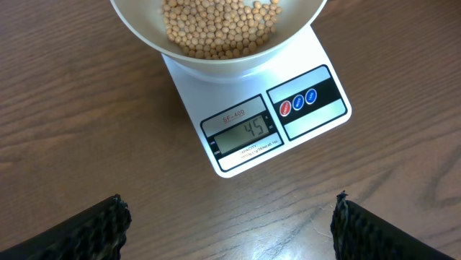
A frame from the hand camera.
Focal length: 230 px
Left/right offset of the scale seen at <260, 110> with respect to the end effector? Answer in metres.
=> right 0.029 m
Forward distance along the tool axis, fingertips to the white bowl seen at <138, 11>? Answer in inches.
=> 5.8 in
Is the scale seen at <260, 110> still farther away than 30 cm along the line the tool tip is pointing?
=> no
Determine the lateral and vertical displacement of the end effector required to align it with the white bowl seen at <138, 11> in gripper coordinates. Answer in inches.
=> left 3.1 in; up 3.0 in
